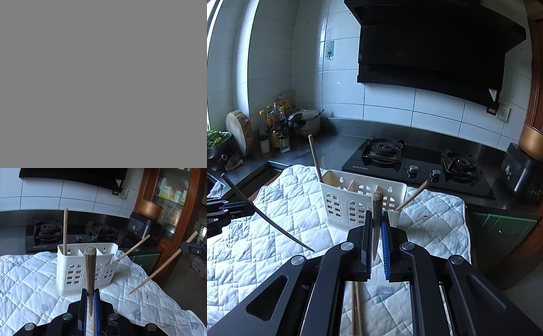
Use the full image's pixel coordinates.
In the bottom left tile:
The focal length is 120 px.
Depth reading at the quilted cloth at pixel [10, 292]? In meters, please.
=> Depth: 0.276 m.
State how much farther from the camera point [14, 300] is than point [3, 314]. In meters, please.
=> That's about 0.052 m.
What's the camera depth reading for point [101, 261]? In meters, please.
=> That's 0.333 m.
what is distance of the white slotted holder at pixel [63, 275] to the camera
In meters, please.
=> About 0.304 m from the camera.
How far from the white slotted holder at pixel [63, 275] is point [143, 182]? In meters, please.
=> The distance is about 1.377 m.
Give me the depth of point [150, 182]. In meters, please.
=> About 1.151 m from the camera.
